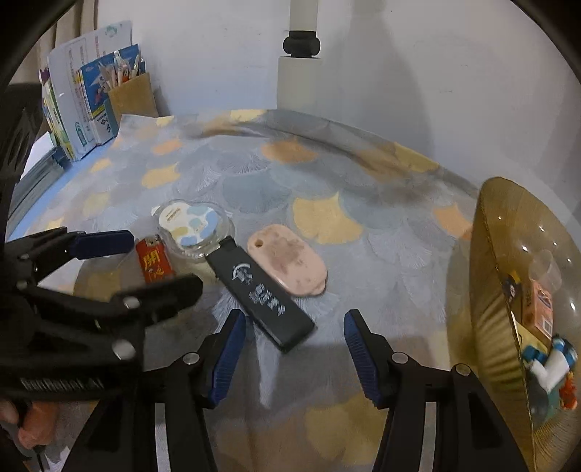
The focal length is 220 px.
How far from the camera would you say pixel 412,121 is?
It's roughly 21.0 cm from the lens.
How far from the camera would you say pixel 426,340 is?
It's roughly 11.5 cm from the lens.
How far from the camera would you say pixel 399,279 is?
It's roughly 14.2 cm from the lens.
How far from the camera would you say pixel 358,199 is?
It's roughly 18.4 cm from the lens.
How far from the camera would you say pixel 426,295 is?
It's roughly 13.5 cm from the lens.
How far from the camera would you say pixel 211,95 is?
It's roughly 29.5 cm from the lens.
